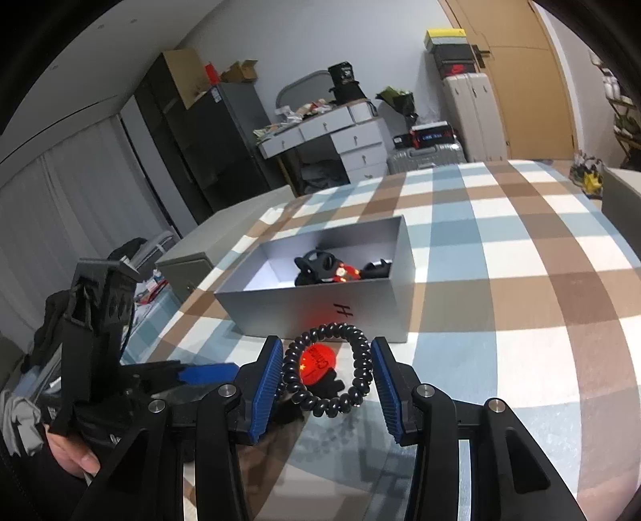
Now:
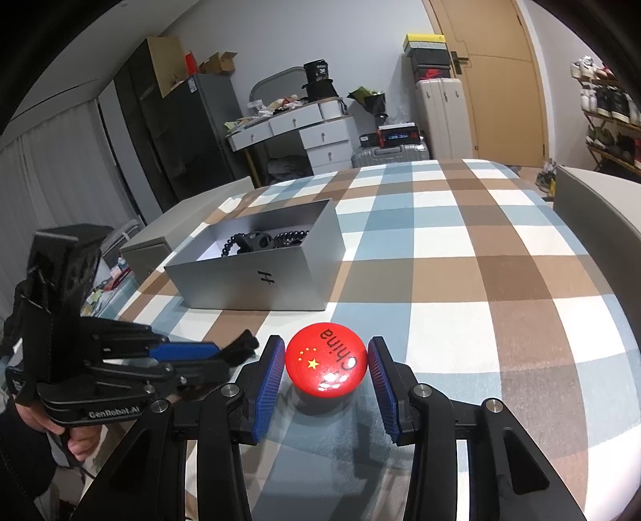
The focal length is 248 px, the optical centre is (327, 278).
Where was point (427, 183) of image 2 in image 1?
[481, 190]
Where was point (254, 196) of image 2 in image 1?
[297, 206]
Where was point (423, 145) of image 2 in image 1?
[457, 144]
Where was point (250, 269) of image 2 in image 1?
[325, 301]
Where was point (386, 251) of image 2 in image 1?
[459, 270]
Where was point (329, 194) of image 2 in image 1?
[380, 204]
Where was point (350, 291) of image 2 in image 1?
[430, 319]
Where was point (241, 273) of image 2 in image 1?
[312, 305]
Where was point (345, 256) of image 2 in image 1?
[417, 277]
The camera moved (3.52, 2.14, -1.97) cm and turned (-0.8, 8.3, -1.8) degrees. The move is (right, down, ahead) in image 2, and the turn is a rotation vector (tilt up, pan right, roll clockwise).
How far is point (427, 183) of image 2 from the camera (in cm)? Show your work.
Match in image 1: (481, 190)
Lens distortion: too large to triangulate
Depth ≈ 38.9 cm
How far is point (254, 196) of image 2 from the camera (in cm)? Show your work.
Match in image 1: (297, 206)
Lens distortion: small
With the camera's turn undone = (297, 206) rotated by (0.8, -8.3, 1.8) degrees = (262, 199)
Disparity in x = 262 − 254 = 8 px, too small to triangulate
Depth ≈ 61.9 cm
